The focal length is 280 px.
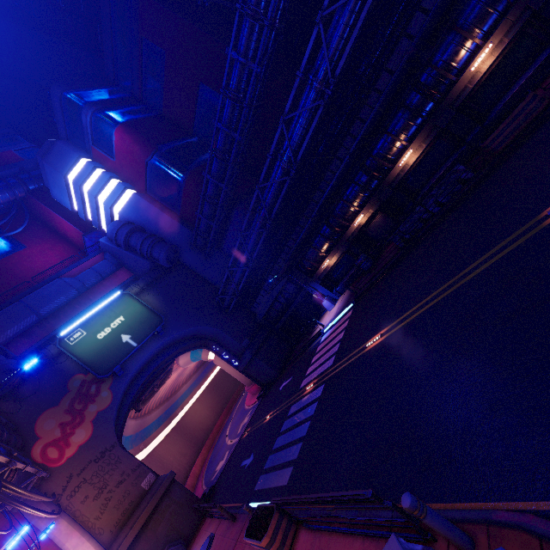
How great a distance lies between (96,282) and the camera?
31188 mm

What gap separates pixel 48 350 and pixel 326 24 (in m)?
43.8

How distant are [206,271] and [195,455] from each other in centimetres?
3266

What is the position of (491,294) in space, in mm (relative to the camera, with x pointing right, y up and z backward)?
(5656, -504, -7168)

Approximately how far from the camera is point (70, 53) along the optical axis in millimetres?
46875

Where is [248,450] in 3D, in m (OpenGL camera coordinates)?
(-2.04, -13.69, -21.42)

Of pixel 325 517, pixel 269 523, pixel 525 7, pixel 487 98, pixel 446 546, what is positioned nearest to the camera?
pixel 446 546

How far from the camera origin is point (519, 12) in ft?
38.2

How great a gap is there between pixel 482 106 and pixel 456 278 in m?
11.4

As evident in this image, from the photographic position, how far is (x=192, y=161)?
1291 inches

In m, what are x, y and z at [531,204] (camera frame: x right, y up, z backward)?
(7.47, 2.06, -8.01)

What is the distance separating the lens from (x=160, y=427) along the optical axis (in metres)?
45.1

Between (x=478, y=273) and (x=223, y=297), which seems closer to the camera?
(x=478, y=273)

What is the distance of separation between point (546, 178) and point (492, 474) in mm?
8417

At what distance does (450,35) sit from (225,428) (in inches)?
2161

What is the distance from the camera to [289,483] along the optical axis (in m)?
11.2

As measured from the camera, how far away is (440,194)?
45.8ft

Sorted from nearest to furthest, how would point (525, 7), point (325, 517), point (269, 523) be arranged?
point (325, 517), point (269, 523), point (525, 7)

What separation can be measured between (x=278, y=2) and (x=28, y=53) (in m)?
54.8

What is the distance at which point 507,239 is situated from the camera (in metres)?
8.02

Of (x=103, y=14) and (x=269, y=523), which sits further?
(x=103, y=14)

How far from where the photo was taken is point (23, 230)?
135ft
